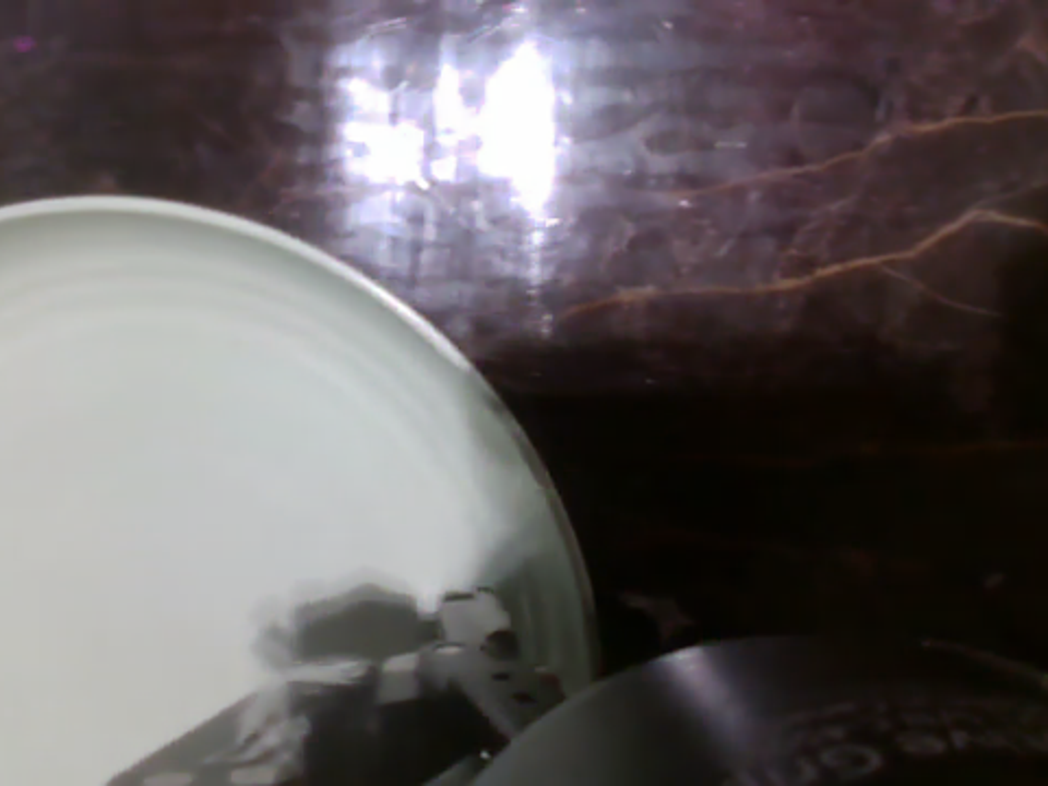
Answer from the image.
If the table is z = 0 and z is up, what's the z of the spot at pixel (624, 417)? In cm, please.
0.0 cm.
